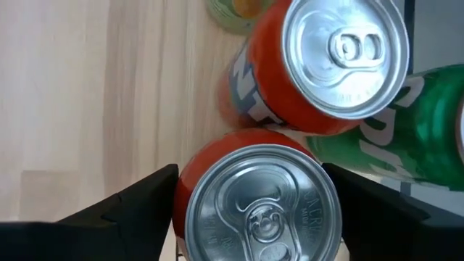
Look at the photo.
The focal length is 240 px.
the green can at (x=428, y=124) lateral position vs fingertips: 3 in to the right.
